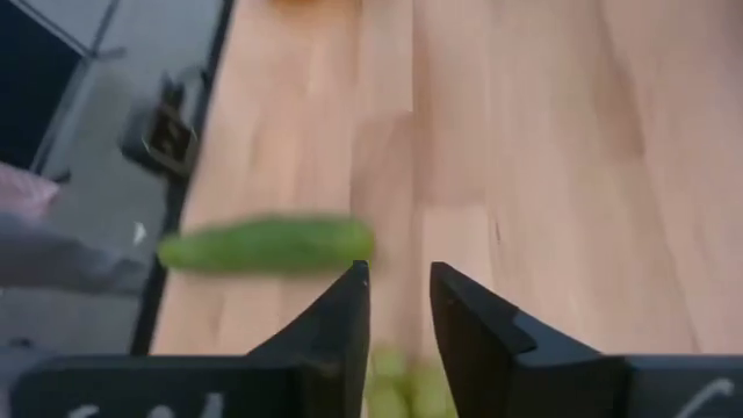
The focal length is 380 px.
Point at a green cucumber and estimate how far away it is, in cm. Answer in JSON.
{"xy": [282, 244], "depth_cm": 23.6}
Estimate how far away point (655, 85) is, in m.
0.24
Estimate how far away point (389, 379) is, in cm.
21.5
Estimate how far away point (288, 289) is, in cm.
25.8
